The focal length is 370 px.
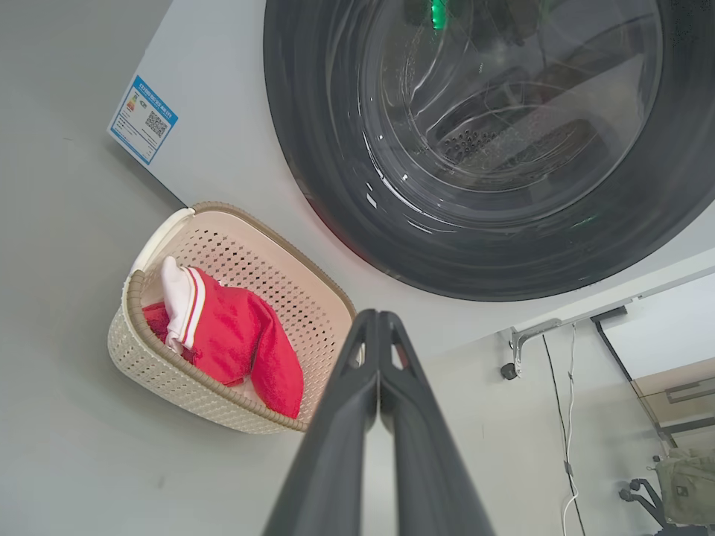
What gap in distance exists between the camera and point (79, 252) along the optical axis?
0.447 meters

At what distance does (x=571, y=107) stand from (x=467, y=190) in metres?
0.141

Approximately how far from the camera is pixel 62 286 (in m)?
0.418

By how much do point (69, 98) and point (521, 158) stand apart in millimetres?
612

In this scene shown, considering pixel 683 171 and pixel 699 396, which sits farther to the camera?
pixel 699 396

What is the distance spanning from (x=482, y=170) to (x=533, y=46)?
0.442ft

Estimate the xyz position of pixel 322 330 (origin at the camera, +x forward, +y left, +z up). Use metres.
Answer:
(0.558, 0.052, -0.097)

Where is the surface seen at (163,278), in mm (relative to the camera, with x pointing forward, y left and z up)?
(431, 221, -12)

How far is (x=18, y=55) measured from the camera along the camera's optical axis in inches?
19.74

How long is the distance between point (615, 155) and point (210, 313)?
0.480 meters

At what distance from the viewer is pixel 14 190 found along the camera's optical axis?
0.427 metres

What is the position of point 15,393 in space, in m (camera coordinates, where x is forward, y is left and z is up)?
(0.346, 0.321, -0.118)

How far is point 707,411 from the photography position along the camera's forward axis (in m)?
2.937

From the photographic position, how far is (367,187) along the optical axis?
43.4cm

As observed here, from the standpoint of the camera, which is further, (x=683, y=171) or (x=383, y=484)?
(x=383, y=484)

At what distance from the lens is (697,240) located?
14.64 inches

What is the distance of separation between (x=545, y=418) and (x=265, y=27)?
1.521 meters

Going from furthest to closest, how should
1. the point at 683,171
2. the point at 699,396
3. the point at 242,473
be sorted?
1. the point at 699,396
2. the point at 242,473
3. the point at 683,171

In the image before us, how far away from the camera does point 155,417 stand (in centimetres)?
42.0

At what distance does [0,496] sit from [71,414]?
8.3 cm

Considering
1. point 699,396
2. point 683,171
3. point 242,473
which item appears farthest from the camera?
point 699,396

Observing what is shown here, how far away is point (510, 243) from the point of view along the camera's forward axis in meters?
0.424
